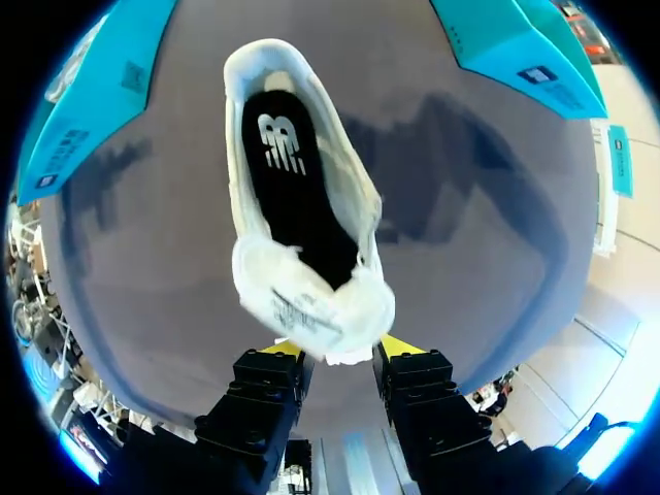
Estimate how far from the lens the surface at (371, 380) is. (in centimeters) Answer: I'd estimate 30cm.
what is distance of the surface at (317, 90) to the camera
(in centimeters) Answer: Estimated at 10cm.
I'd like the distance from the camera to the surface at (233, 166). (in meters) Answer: Approximately 0.11m.
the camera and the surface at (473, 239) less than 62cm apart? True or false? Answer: True.
